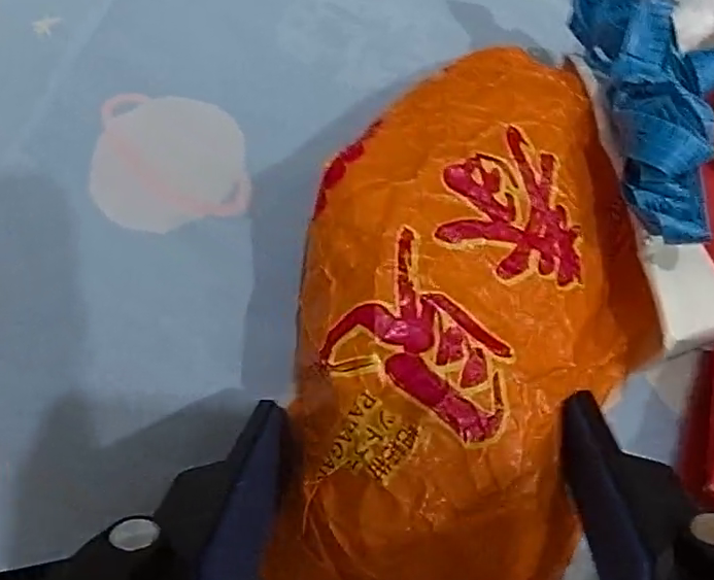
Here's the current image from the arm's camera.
How far is the surface at (x=64, y=75) from me, looking through this camera? Round it. Tell me briefly.
6 inches.
Determine whether the surface at (x=355, y=235) or the surface at (x=611, y=120) is closer to the camera. Tell me briefly.
The closer one is the surface at (x=355, y=235).
What's the camera depth reading for the surface at (x=7, y=493)? Round it. Tell me briefly.
It's roughly 5 inches from the lens.
